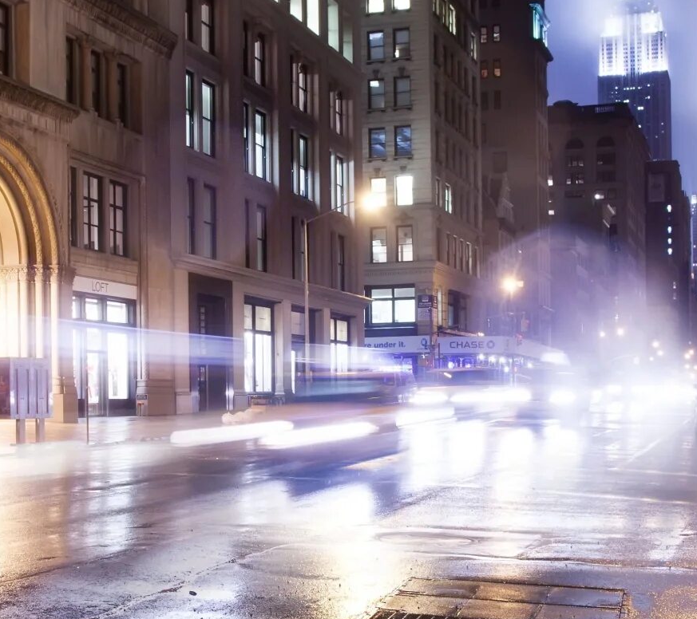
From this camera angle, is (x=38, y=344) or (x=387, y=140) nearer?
(x=38, y=344)

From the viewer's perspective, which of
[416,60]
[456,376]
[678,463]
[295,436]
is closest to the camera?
[678,463]

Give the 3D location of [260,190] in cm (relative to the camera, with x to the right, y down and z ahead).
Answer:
(-409, -550, 5144)

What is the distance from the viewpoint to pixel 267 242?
2058 inches

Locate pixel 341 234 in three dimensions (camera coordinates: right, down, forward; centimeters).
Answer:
(-33, -409, 6050)

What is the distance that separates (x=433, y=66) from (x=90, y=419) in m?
47.9

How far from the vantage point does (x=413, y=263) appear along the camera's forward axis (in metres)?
75.3

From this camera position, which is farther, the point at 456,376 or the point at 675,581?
the point at 456,376

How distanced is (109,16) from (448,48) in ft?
148

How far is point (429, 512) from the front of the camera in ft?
43.3

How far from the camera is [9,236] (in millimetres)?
35714

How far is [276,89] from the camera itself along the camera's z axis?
5361 centimetres

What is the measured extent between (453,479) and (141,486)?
16.7 feet

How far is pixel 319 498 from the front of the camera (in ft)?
47.9

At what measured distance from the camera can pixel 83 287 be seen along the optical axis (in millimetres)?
37905

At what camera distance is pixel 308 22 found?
58.3m

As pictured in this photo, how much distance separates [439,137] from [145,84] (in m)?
38.4

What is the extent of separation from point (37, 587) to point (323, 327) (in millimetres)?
49148

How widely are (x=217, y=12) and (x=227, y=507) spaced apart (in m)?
38.5

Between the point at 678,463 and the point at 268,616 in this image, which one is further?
the point at 678,463

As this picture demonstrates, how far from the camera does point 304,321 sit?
54.5m

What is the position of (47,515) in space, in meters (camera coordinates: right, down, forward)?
(-3.71, 2.58, 13.11)

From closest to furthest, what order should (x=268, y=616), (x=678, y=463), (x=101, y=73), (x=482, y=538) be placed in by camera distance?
(x=268, y=616) < (x=482, y=538) < (x=678, y=463) < (x=101, y=73)
